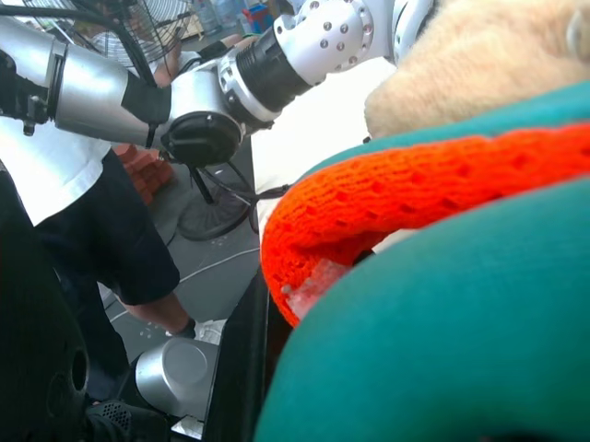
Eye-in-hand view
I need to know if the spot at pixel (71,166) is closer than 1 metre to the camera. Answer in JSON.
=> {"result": true}
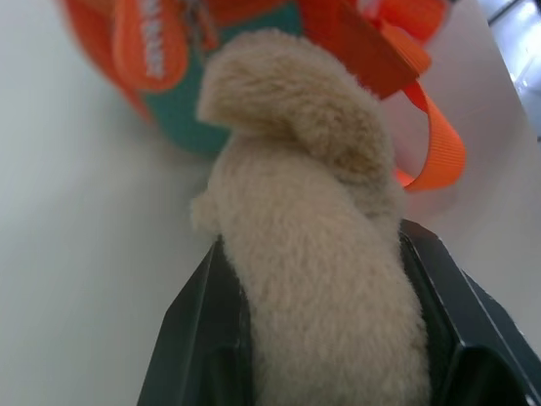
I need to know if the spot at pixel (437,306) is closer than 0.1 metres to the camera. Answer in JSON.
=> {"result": true}
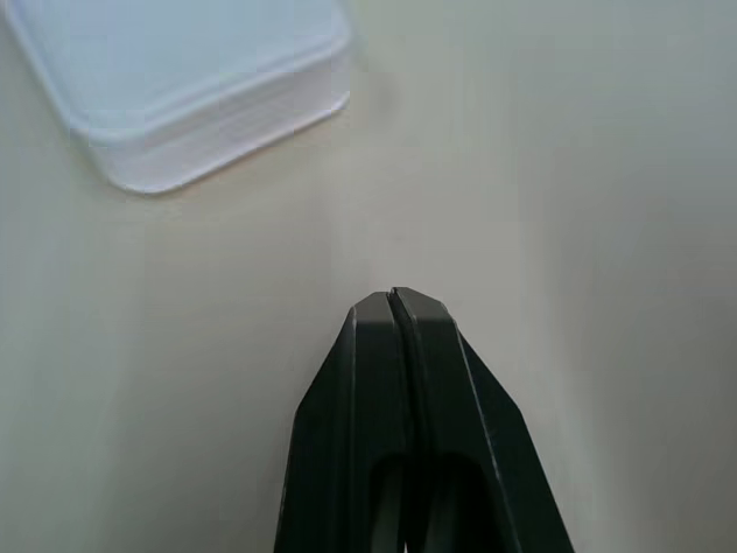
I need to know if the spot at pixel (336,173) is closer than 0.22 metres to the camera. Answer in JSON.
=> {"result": true}
